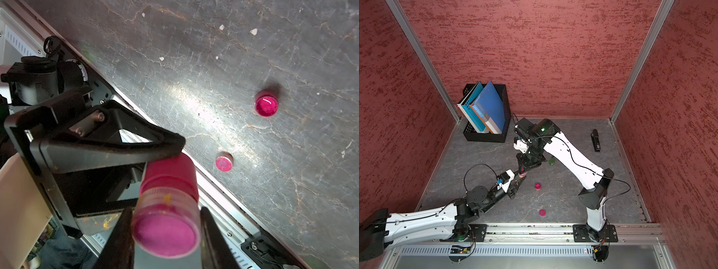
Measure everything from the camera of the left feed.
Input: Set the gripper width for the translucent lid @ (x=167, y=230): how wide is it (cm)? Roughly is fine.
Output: About 3cm
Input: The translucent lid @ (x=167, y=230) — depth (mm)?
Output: About 84mm
